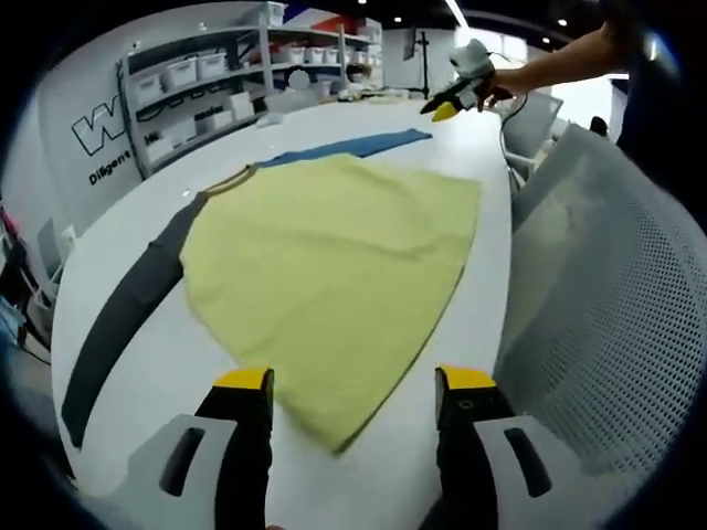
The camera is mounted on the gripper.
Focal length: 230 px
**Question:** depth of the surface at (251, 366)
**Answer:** 0.143 m

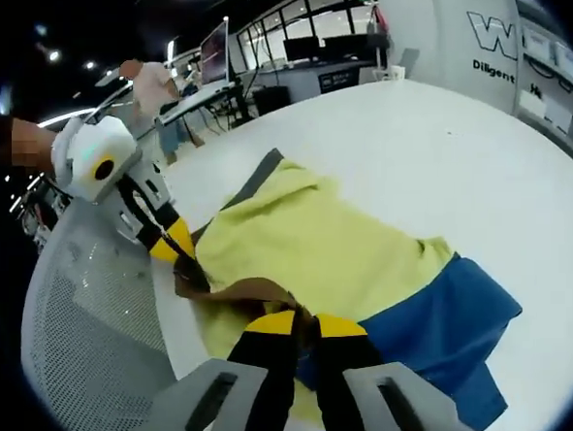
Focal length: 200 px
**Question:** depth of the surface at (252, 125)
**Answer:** 0.543 m

